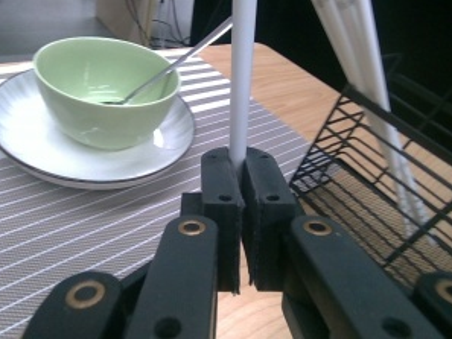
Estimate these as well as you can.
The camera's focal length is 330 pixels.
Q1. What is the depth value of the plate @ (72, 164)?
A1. 10.9 in

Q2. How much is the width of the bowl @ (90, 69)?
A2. 4.4 in

